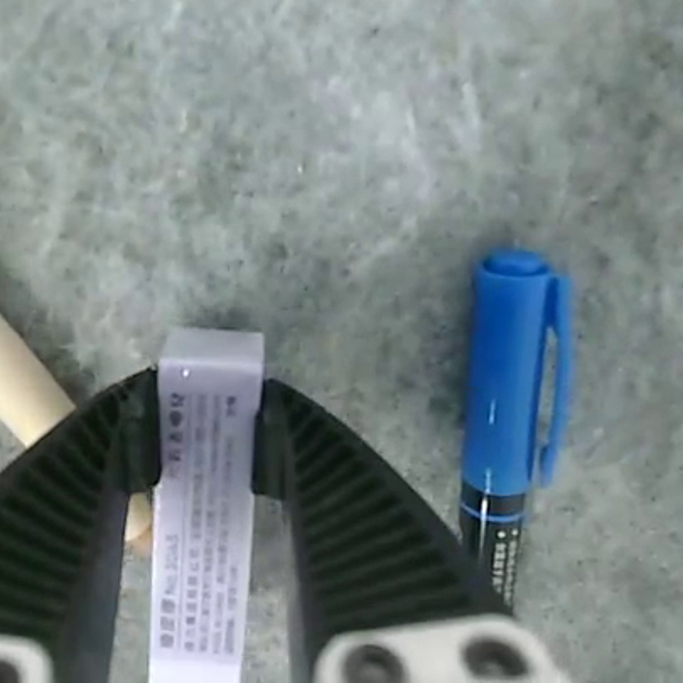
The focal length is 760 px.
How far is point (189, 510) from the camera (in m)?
0.12
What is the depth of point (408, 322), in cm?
13.2
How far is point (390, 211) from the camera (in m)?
0.13
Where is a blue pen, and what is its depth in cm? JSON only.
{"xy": [520, 299], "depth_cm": 12.2}
